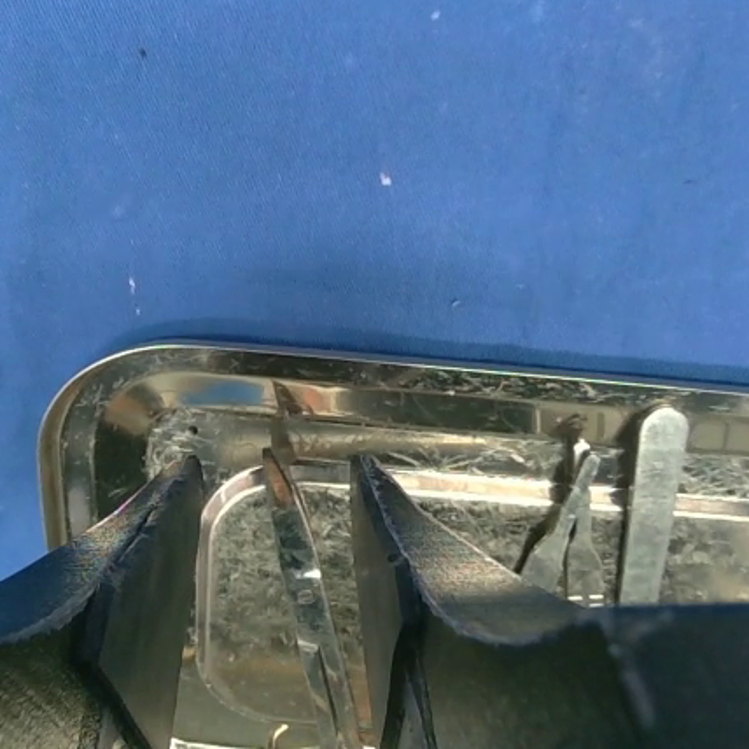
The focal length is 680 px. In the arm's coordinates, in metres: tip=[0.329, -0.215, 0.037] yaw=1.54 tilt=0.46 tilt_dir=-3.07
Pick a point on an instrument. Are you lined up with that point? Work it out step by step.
Instrument: pixel (321, 560)
Going straight down, the gripper lands at: (283, 428)
Gap right in the picture ≈ 0.009 m
Gap up in the picture ≈ -0.040 m
Picture right, in the arm's axes = (cos(yaw), sin(yaw)) = (cos(1.54), sin(1.54)) = (0.031, 1.000)
Picture up, in the arm's axes = (-sin(yaw), cos(yaw)) = (-1.000, 0.031)
Move = gap right · picture right + gap up · picture up = 0.009 · (0.031, 1.000) + (-0.040) · (-1.000, 0.031) = (0.040, 0.008) m
New position = tip + move = (0.329, -0.215) + (0.040, 0.008) = (0.369, -0.207) m
Length of the move = √(0.040² + 0.008²) = 0.041 m
Lined up (within 0.02 m)? 0.041 ≥ 0.02, so no
